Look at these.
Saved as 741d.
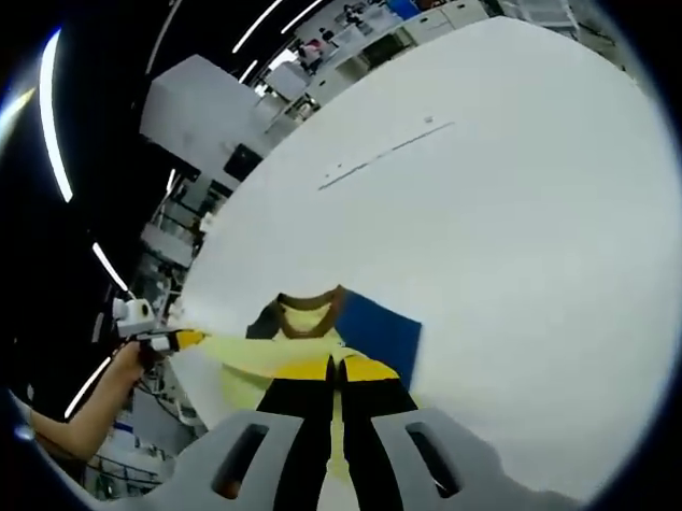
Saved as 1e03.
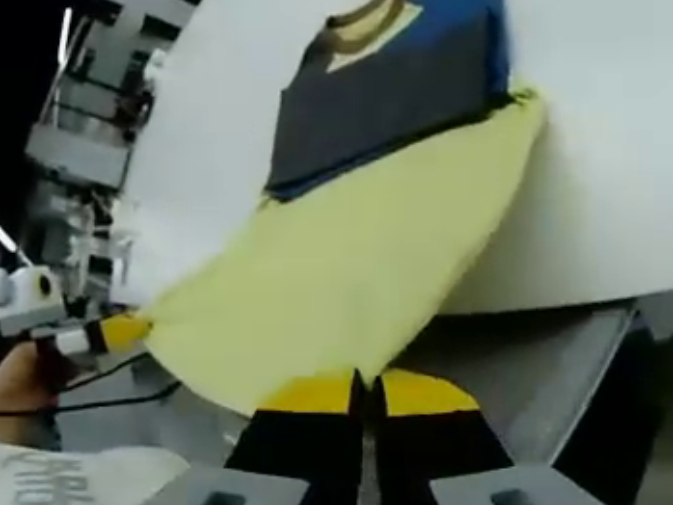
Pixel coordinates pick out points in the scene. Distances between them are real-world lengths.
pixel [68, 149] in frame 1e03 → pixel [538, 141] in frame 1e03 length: 809.5 centimeters
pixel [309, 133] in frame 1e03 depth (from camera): 42.3 centimeters
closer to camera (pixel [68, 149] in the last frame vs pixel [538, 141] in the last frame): pixel [538, 141] in the last frame
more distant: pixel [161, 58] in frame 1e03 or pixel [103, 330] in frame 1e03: pixel [161, 58] in frame 1e03
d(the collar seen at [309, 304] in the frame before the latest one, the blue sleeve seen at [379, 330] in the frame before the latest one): 12.4 centimeters
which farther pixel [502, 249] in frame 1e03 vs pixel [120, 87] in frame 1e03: pixel [120, 87] in frame 1e03
